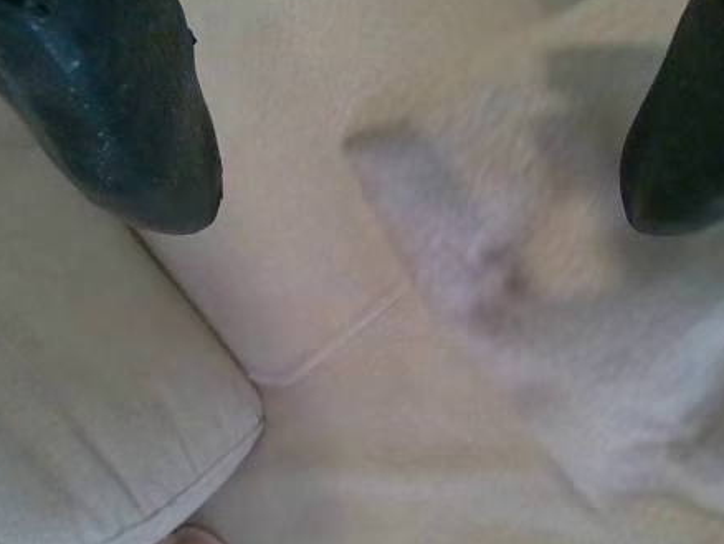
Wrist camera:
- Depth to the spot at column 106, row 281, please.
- ~32.8 cm.
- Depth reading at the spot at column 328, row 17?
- ~26.7 cm.
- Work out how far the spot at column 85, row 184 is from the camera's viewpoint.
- ~7.7 cm.
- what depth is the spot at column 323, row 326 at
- ~32.6 cm.
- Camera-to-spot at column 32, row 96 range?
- ~6.2 cm.
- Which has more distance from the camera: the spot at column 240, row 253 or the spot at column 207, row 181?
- The spot at column 240, row 253.
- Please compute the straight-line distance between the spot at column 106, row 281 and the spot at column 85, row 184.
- ~26.8 cm.
